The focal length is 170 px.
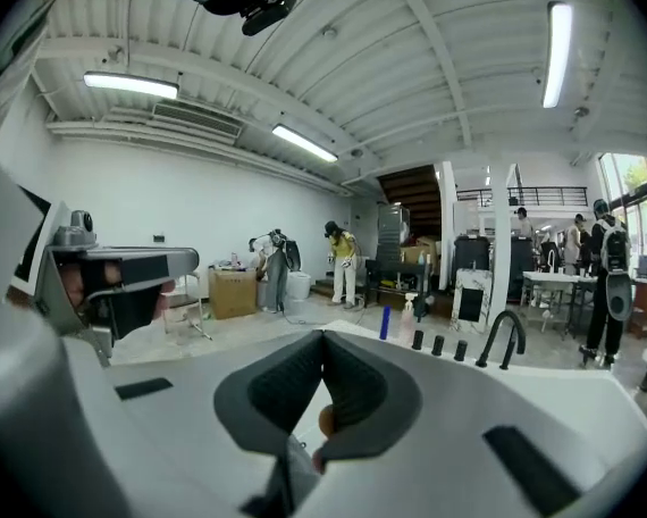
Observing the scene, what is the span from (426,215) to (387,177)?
1.395 metres

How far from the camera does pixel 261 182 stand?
310.1 cm

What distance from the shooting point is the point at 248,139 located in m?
2.428

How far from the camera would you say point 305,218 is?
13.065ft

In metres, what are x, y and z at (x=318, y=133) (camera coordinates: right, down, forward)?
(-0.083, -2.016, 2.350)

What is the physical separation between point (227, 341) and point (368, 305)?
2415mm

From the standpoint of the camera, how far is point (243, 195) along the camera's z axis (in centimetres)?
289.4

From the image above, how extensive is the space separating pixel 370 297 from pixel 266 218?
2607 millimetres

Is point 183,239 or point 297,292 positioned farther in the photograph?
point 297,292

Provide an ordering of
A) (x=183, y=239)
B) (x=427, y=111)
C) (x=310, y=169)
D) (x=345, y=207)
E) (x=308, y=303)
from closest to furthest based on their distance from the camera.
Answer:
1. (x=427, y=111)
2. (x=183, y=239)
3. (x=308, y=303)
4. (x=310, y=169)
5. (x=345, y=207)

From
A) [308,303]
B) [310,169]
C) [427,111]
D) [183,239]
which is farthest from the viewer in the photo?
[310,169]

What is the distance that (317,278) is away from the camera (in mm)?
4429

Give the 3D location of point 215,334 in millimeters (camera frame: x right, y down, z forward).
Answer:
(-1222, 870, 1678)

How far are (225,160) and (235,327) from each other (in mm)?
2662

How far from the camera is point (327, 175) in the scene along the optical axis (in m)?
3.895

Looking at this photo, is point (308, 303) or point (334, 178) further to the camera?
point (334, 178)

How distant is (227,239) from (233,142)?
5.302 feet

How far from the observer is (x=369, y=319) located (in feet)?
8.240

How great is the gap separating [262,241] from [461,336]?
3.021 meters

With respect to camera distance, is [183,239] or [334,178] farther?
[334,178]

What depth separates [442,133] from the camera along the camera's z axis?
6.454 ft

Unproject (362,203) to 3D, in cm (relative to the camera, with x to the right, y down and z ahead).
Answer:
(124.9, -174.3, 518.0)

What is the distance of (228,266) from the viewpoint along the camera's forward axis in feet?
7.832
